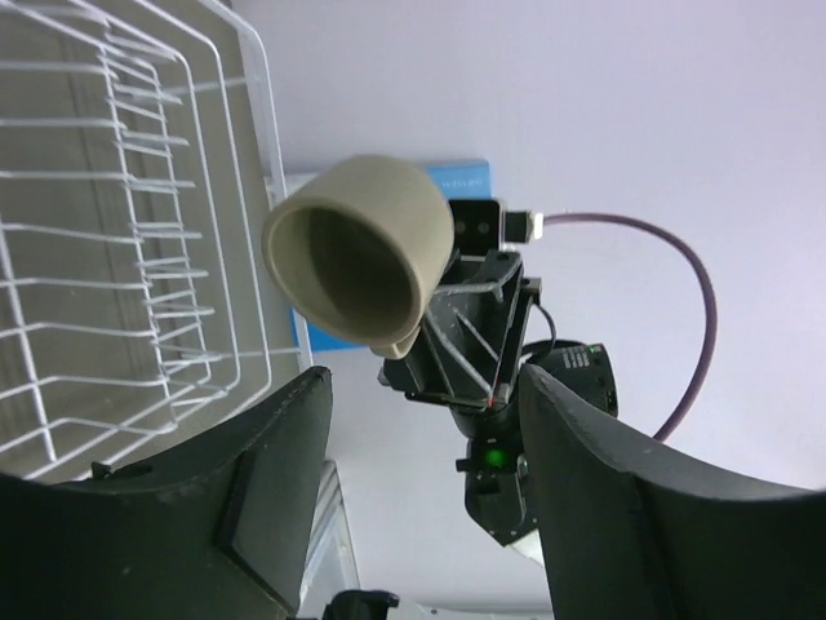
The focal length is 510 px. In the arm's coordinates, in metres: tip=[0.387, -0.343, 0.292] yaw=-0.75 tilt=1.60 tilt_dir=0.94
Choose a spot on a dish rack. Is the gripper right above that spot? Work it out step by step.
Dish rack: at (147, 326)
Going straight down, the gripper lands: left of the image
Error right in the image ≈ 0.125 m
Error up in the image ≈ 0.201 m
Image right, in the arm's axes = (cos(yaw), sin(yaw)) = (cos(-0.75), sin(-0.75)) = (0.732, -0.682)
Image up, in the arm's axes = (-sin(yaw), cos(yaw)) = (0.682, 0.732)
Move = error right × image right + error up × image up = 0.125 × (0.732, -0.682) + 0.201 × (0.682, 0.732) = (0.229, 0.062) m
Goal = tip + move = (0.387, -0.343) + (0.229, 0.062) = (0.616, -0.281) m
Distance to move = √(0.229² + 0.062²) = 0.237 m
Lined up (within 0.02 m)? 0.237 ≥ 0.02, so no
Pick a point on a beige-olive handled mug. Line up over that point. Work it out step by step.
Beige-olive handled mug: at (356, 246)
Going straight down, the gripper lands: left of the image
Error right in the image ≈ 0.002 m
Error up in the image ≈ 0.077 m
Image right, in the arm's axes = (cos(yaw), sin(yaw)) = (cos(-0.75), sin(-0.75)) = (0.732, -0.682)
Image up, in the arm's axes = (-sin(yaw), cos(yaw)) = (0.682, 0.732)
Move = error right × image right + error up × image up = 0.002 × (0.732, -0.682) + 0.077 × (0.682, 0.732) = (0.054, 0.055) m
Goal = tip + move = (0.387, -0.343) + (0.054, 0.055) = (0.441, -0.288) m
Distance to move = √(0.054² + 0.055²) = 0.077 m
Already lined up (within 0.02 m)? 0.077 ≥ 0.02, so no
